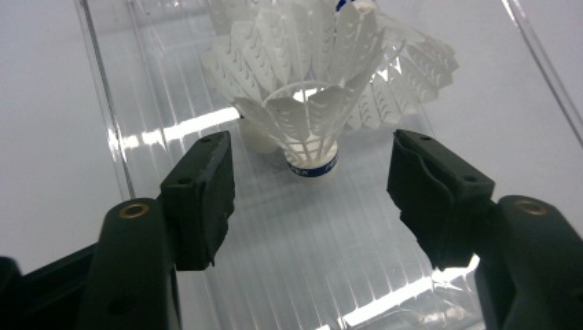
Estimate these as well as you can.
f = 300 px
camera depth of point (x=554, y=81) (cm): 21
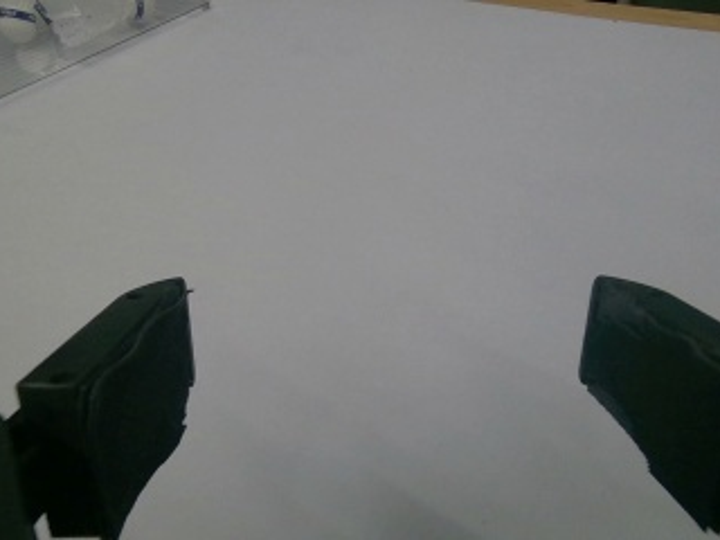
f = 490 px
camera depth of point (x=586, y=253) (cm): 20
